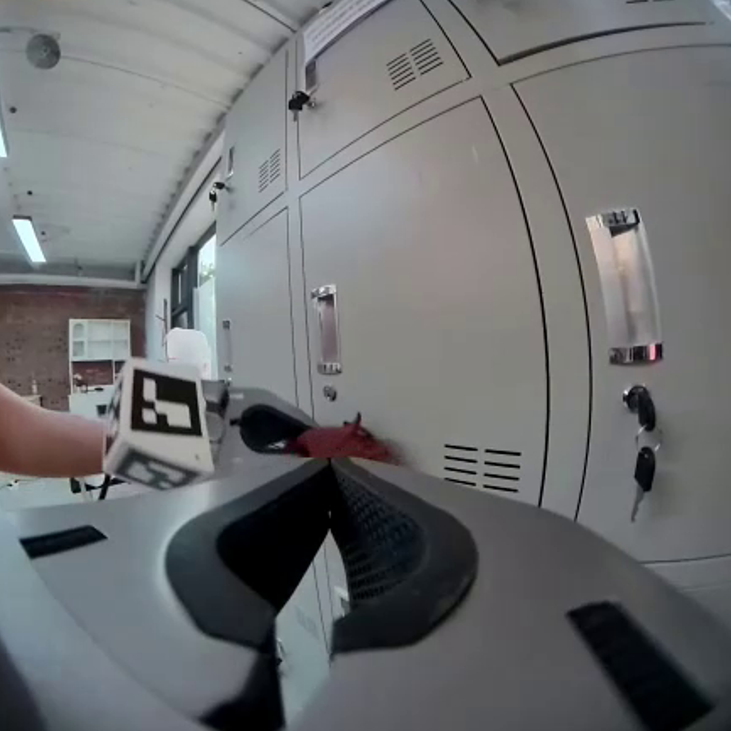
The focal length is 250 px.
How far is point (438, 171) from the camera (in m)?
0.208
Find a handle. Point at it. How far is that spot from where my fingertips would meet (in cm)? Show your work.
Where the fingertips would meet: pixel (315, 450), depth ≈ 10.7 cm
Handle: pixel (324, 297), depth ≈ 31.3 cm
Forward = object depth - fingertip depth = 31.3 - 10.7 = 20.6 cm
Right of the fingertips ≈ -0.1 cm
Down from the fingertips ≈ -9.3 cm
Straight-line distance = √(forward² + right² + down²) = √(20.6² + (-0.1)² + (-9.3)²) = 22.6 cm
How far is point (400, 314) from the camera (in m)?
0.241
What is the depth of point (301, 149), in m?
0.347
